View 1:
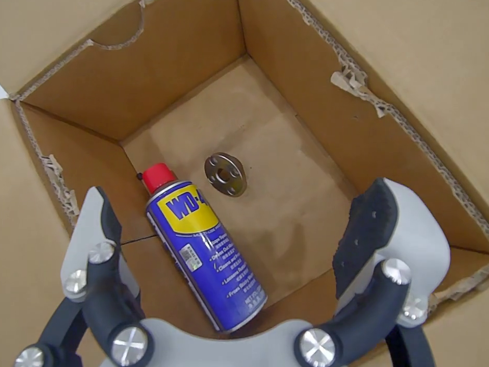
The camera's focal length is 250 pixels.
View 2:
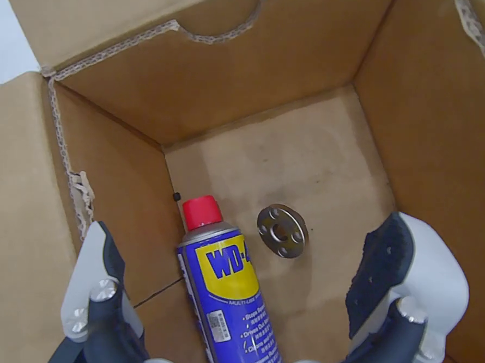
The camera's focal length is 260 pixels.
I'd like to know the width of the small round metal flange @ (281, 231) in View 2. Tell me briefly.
roughly 5.4 cm

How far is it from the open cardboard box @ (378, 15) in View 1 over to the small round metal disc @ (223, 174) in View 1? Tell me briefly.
Estimated: 20.8 cm.

